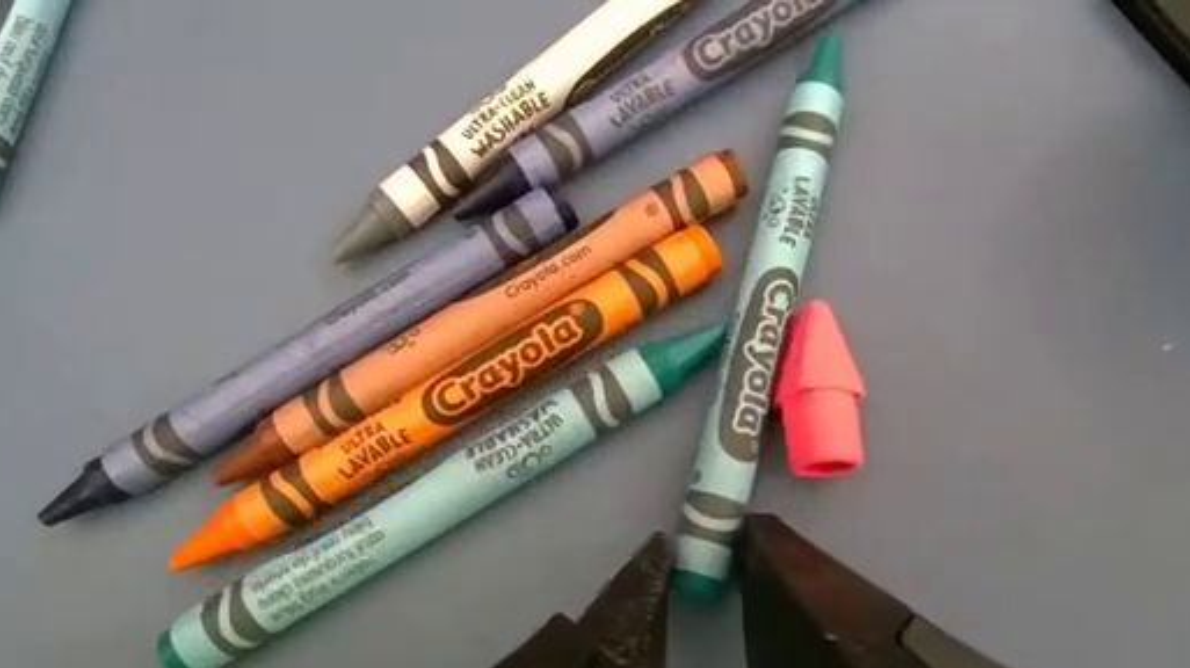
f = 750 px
Prompt: In a mirrored, selfie-style preview of this shot, which way from the teal crayon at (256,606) is the small pink eraser cap at (820,386): right or left? Answer in JSON.
Response: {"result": "left"}

Prompt: Along the image's horizontal, which way should someone push the small pink eraser cap at (820,386) to move it toward the teal crayon, right or left? Answer in JSON.
Response: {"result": "left"}

